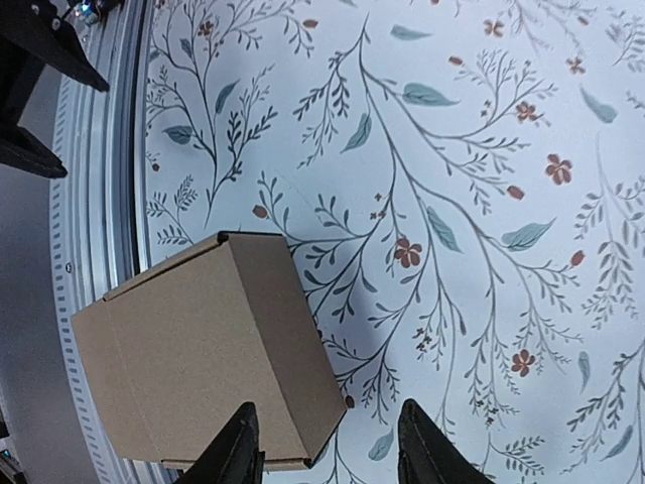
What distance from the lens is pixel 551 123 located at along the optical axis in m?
0.15

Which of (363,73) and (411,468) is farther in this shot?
(363,73)

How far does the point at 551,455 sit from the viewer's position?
143 mm

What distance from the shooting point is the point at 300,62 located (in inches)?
7.98

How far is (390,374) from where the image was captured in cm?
17.8

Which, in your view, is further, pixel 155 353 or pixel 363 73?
pixel 363 73

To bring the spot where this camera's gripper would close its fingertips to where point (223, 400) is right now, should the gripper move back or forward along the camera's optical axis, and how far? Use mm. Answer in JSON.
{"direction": "forward", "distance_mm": 49}

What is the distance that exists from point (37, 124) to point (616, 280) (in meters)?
0.60

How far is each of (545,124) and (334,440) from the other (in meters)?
0.22

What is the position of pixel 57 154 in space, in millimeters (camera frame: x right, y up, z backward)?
(-299, 96, -298)

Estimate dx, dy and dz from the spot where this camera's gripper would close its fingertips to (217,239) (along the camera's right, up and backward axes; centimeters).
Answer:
(-4.7, 5.3, -4.9)

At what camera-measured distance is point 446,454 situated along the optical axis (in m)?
0.06

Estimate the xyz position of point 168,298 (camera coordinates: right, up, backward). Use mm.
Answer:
(-75, -28, -153)

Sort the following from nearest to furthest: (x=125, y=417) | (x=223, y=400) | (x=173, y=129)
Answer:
(x=223, y=400), (x=125, y=417), (x=173, y=129)

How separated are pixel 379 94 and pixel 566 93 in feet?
0.36

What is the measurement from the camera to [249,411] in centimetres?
8.5

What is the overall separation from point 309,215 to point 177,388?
0.392 feet

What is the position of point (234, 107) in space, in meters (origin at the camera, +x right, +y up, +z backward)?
(-0.061, 0.091, -0.218)

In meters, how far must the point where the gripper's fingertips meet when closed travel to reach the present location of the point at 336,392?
0.09

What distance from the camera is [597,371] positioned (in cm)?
13.8

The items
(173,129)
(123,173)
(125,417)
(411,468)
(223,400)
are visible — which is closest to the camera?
(411,468)

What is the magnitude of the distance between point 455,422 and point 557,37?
0.769 ft

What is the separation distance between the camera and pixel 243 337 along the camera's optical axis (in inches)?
5.48

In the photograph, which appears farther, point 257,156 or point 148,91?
point 148,91

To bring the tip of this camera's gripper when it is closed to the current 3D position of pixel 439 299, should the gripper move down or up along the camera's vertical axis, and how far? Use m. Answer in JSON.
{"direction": "up", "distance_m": 0.021}

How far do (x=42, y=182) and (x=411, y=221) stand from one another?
0.41 m

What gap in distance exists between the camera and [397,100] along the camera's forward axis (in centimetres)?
18.2
